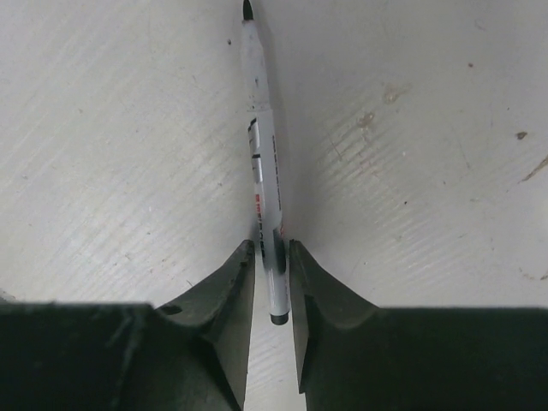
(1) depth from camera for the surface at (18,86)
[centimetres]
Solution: around 12.7 centimetres
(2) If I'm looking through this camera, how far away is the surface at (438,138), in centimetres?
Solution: around 12.9 centimetres
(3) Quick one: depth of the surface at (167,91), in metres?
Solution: around 0.125 metres
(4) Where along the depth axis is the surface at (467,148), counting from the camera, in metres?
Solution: around 0.130 metres
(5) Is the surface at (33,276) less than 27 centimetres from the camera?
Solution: yep
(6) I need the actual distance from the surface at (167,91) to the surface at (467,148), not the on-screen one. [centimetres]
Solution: around 11.8 centimetres
